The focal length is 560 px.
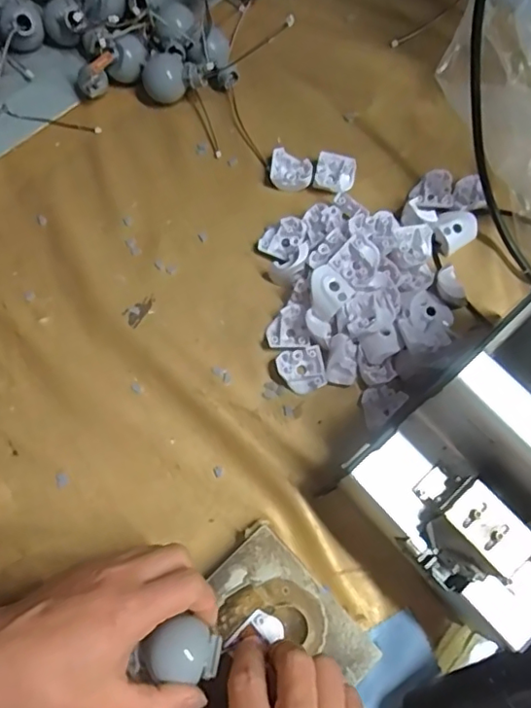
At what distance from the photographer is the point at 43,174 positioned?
1.521 ft

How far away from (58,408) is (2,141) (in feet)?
0.809

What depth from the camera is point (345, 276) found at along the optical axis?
0.401 metres

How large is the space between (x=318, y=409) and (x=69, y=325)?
7.74 inches

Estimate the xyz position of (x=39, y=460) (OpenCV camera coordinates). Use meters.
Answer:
(-0.158, 0.075, 0.394)

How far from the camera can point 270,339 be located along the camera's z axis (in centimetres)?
41.6

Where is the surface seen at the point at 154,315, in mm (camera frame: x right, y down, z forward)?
(-85, -29, 428)

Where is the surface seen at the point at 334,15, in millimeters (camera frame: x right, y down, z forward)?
(65, -321, 534)

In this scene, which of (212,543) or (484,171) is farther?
(484,171)

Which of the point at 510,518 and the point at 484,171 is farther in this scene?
the point at 484,171

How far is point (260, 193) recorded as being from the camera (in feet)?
1.516

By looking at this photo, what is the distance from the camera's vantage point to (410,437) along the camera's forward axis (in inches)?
12.58

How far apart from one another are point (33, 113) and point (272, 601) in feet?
1.447

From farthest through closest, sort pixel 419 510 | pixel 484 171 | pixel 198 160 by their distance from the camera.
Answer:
pixel 198 160 → pixel 484 171 → pixel 419 510

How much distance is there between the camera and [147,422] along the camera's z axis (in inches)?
15.77

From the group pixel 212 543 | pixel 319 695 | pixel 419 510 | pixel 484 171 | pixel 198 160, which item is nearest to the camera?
pixel 319 695

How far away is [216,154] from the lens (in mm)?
472

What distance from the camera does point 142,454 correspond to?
0.394 meters

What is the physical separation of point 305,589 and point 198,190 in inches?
12.29

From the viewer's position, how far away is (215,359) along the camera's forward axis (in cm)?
41.7

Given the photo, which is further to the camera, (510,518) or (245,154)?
(245,154)

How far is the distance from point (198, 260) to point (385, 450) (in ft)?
0.710

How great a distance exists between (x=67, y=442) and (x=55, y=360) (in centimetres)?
6.2
